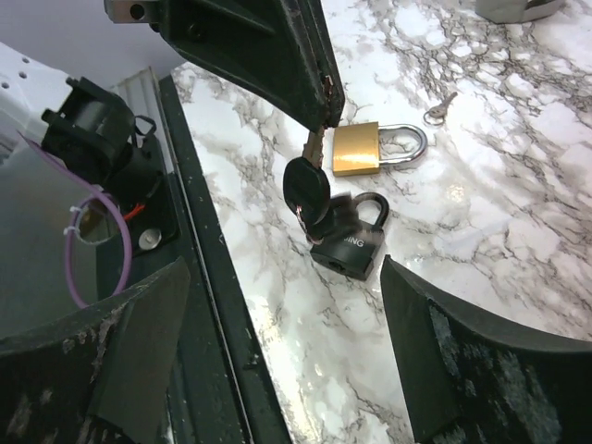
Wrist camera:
Q: In a 180-degree rotated copy of this photo, is the gripper to the right of the brass padlock at [356, 143]?
[A] no
[B] yes
A: [B] yes
Q: Flicking between left and right images of a stereo camera here, which would appear to jump less: the brass padlock at [356, 143] or the key at [307, 190]?
[A] the key
[B] the brass padlock
A: [B] the brass padlock
Q: If the brass padlock at [356, 143] were perfectly sharp in this shot, would any blur on the key at [307, 190] come from it being behind the focus or in front of the focus?
[A] behind the focus
[B] in front of the focus
A: [B] in front of the focus
